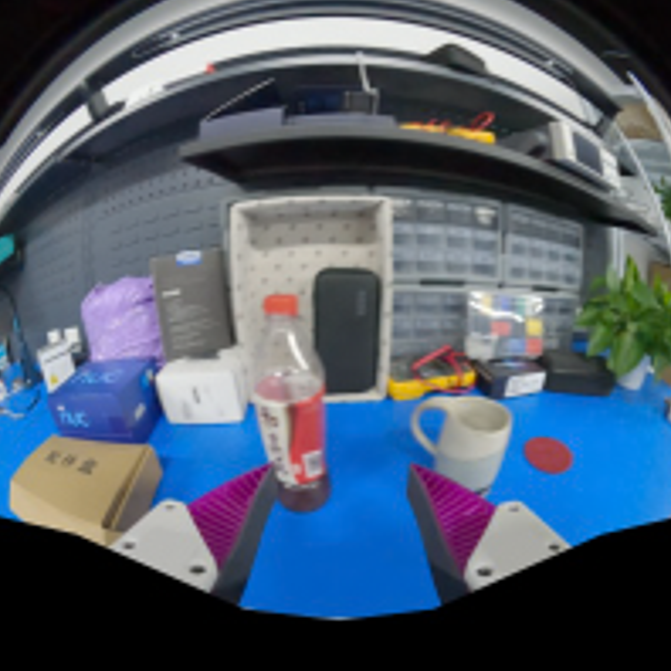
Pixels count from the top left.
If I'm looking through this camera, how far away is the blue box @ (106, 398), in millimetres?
Around 321 millimetres.
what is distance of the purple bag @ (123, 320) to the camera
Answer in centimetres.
Around 46.3 centimetres.
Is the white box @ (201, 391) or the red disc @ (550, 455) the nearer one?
The red disc.
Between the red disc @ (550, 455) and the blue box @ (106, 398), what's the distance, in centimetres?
Around 65.0 centimetres.
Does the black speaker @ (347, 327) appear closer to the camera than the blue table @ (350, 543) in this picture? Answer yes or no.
No.
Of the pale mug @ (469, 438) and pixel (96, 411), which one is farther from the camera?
Pixel (96, 411).
